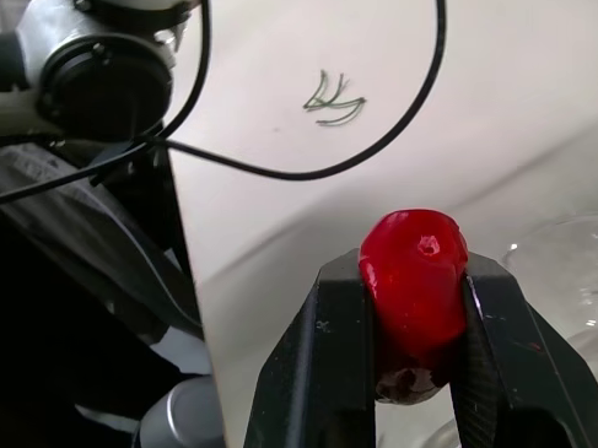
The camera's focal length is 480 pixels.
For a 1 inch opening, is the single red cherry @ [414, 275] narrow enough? Yes
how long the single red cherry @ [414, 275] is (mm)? 32 millimeters
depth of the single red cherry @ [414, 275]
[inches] 2.9 inches
